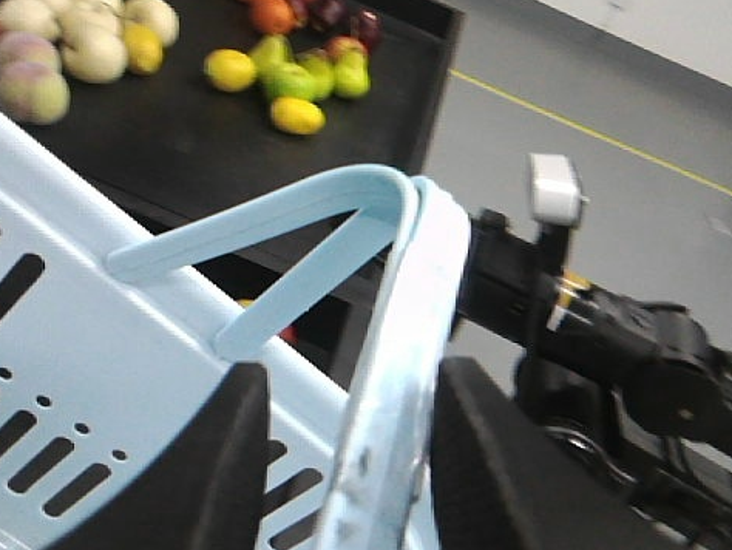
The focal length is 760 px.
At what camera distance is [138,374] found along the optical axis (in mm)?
283

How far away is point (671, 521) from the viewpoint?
53.8cm

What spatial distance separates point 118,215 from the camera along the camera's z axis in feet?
0.825

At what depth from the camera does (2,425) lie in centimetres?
30.4

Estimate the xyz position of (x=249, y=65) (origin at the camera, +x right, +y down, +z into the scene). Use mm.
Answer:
(-174, -314, 1135)

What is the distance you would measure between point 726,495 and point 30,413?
439mm

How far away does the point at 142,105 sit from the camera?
1.024 m

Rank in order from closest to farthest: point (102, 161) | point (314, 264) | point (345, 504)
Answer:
point (345, 504) < point (314, 264) < point (102, 161)

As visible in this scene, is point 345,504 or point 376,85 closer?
point 345,504

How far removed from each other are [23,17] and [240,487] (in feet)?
3.397

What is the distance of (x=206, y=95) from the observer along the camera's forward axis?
110.9 cm

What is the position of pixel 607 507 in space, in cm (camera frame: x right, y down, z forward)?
(2.5, 2.3, 8.1)

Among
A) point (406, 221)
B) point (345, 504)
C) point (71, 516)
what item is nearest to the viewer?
point (345, 504)

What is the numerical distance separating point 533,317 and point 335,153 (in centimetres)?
67.7

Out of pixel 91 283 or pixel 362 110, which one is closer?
pixel 91 283

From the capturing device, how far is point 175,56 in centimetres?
116.9

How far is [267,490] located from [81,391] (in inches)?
3.14

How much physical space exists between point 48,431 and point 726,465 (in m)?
0.466

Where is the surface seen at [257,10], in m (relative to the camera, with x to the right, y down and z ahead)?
(-0.194, -0.474, 1.347)

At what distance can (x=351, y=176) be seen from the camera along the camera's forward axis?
0.593 feet

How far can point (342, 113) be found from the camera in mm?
1217

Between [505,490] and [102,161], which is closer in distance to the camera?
[505,490]

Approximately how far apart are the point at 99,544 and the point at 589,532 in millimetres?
45
